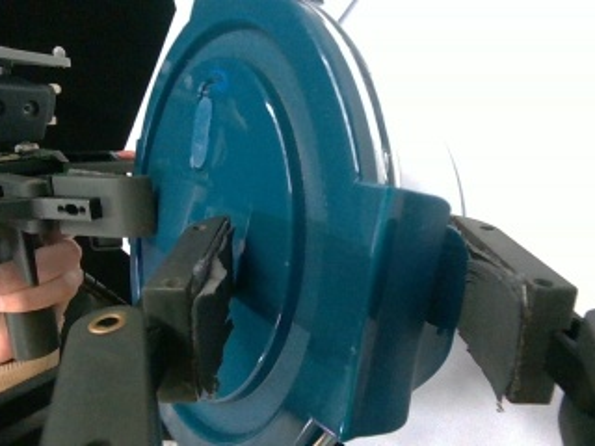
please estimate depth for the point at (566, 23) 13.6 centimetres.
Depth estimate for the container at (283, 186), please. 8.6 centimetres.
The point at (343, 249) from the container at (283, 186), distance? 2.1 centimetres.
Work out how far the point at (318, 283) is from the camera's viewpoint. 7.8 centimetres.
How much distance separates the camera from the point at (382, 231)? 6.6 centimetres.
